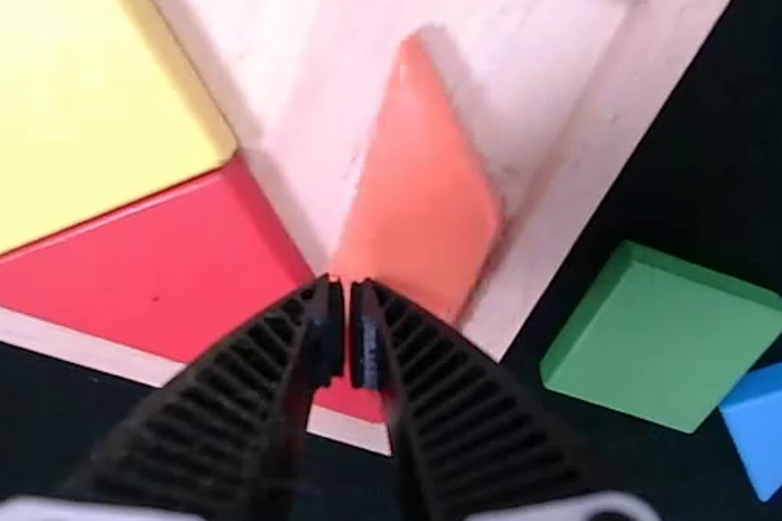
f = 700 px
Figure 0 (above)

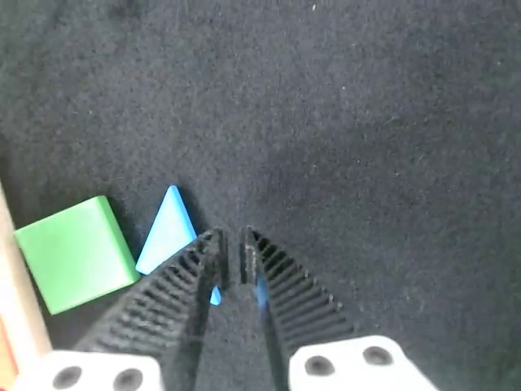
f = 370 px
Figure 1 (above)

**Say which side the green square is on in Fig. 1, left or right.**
left

